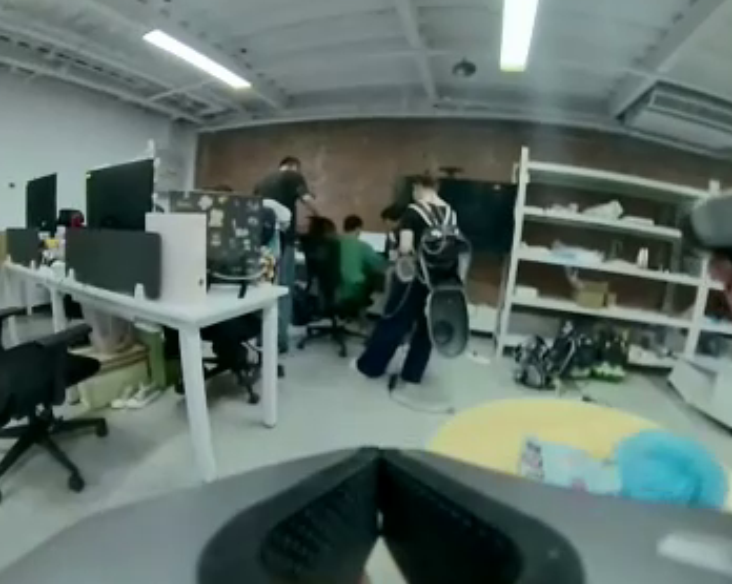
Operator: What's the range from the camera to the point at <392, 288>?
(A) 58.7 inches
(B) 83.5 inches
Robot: (B)
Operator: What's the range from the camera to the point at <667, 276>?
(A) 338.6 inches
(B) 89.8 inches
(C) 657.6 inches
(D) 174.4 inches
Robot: (B)
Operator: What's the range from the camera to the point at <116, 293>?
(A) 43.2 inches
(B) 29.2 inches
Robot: (A)
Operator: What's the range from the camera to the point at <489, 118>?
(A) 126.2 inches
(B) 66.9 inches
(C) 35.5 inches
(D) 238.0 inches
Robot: (A)
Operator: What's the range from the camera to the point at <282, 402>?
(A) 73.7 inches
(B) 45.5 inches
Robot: (A)
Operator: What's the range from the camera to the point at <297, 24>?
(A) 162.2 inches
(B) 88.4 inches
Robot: (B)
